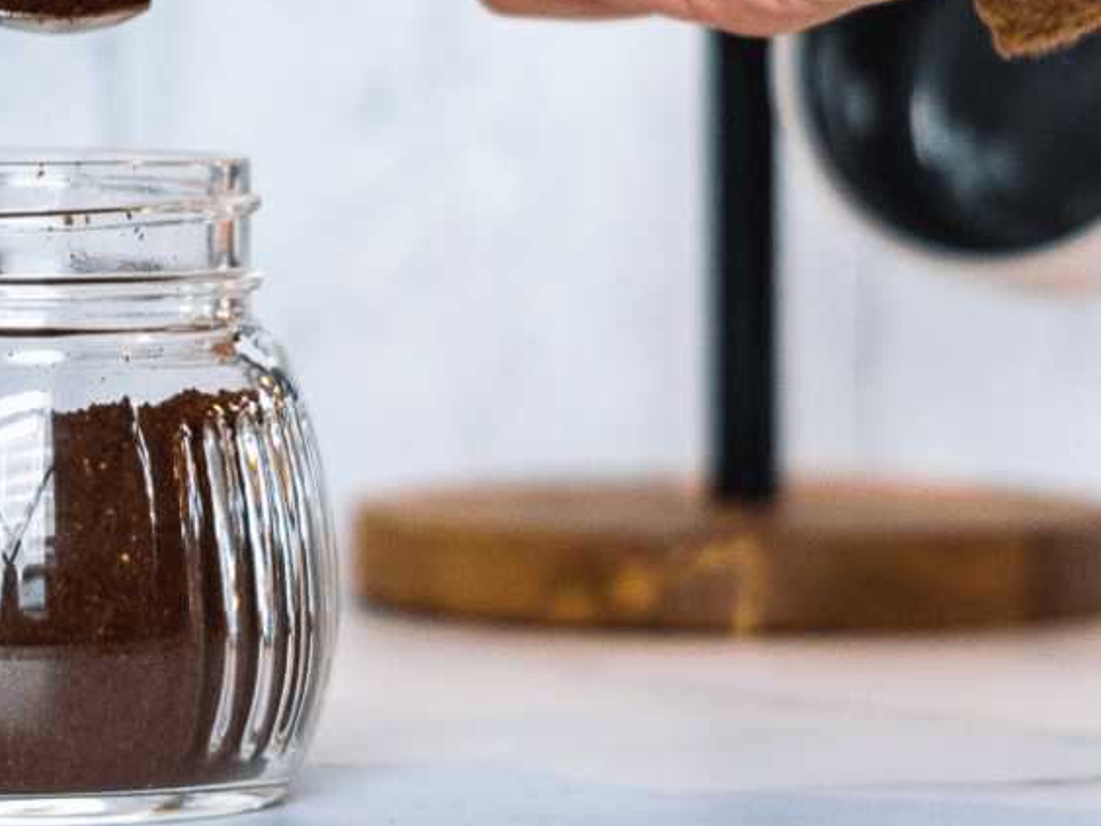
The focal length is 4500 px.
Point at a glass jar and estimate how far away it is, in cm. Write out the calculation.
Position in the image: (28, 500)
Endpoints: (22, 159), (28, 817)
Size in the image = √((28 − 22)² + (817 − 159)²) = 658 px
Physical size ≈ 10.1 cm
Depth = focal length × physical size ÷ size in the image = 4500 × 10.1 ÷ 658 = 69.1 cm
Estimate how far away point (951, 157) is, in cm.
89.7
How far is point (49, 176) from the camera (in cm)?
70.6
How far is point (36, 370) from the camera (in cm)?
69.2
